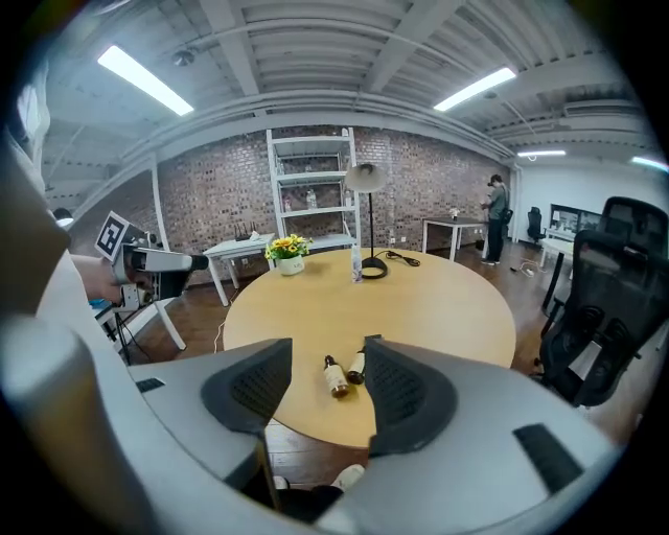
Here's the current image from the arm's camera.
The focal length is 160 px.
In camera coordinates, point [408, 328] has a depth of 0.35 m.
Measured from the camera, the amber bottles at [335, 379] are 0.22 m away.
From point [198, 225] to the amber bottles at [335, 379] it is 3.07 m.
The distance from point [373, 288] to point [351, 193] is 2.19 m.
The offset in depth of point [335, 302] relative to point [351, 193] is -1.88 m.
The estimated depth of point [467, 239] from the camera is 3.13 m.
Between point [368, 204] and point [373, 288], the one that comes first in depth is point [373, 288].
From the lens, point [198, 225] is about 2.15 m away.
